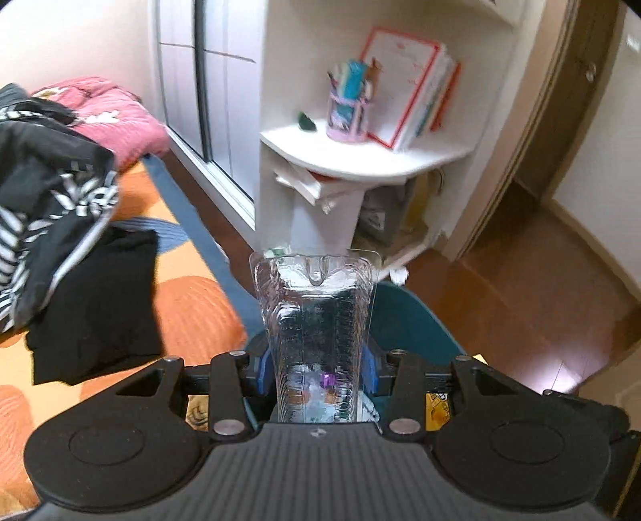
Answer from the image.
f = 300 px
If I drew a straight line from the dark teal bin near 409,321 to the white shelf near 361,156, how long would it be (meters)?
0.39 m
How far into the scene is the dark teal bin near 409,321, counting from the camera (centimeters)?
36 cm
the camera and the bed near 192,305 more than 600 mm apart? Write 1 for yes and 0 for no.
0
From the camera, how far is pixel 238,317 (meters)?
0.37 m
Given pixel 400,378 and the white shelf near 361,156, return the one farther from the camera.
The white shelf near 361,156
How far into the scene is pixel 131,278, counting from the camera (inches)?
13 in
